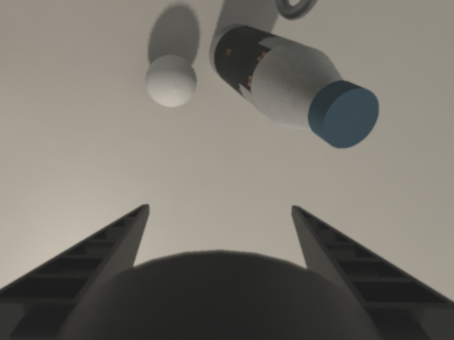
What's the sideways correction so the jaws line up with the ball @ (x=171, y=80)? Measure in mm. left: 36 mm
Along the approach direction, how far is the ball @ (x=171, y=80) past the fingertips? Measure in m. roughly 0.114 m
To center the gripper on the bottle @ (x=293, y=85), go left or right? right
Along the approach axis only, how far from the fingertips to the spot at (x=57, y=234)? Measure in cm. roughly 14.2 cm
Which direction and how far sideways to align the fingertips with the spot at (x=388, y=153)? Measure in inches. right: 7.9 in
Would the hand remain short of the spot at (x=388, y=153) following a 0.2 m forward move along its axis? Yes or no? yes
